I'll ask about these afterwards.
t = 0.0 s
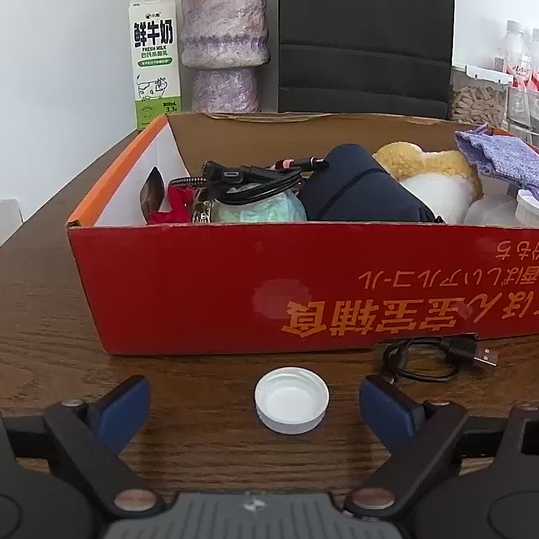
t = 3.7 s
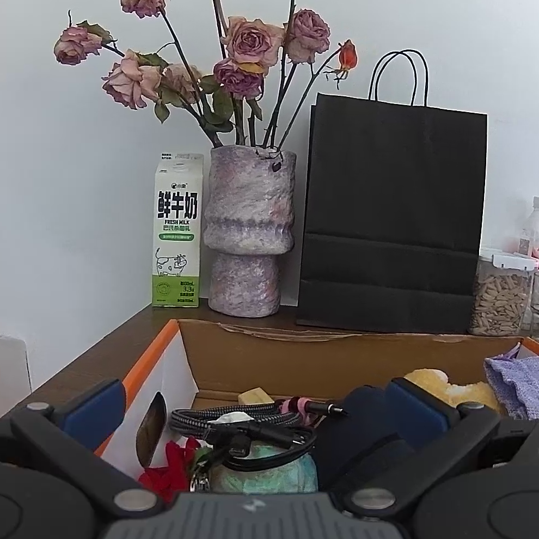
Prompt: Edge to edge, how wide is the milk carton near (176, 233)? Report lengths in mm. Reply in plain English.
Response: 70 mm wide.

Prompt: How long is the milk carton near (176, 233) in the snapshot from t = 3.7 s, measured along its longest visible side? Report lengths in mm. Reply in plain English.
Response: I'd say 233 mm.

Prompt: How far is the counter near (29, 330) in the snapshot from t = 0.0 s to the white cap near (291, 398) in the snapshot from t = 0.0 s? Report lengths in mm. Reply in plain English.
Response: Looks like 153 mm.

